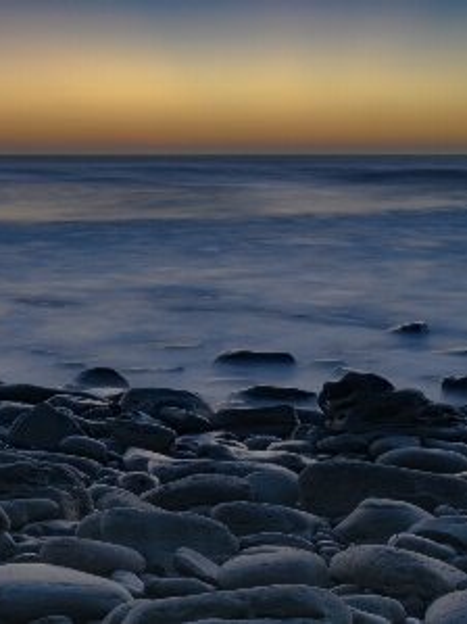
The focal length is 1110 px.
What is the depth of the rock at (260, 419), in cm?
499.2
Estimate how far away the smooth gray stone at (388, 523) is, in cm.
298.8
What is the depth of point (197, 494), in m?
3.250
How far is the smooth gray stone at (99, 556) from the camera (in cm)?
252.0
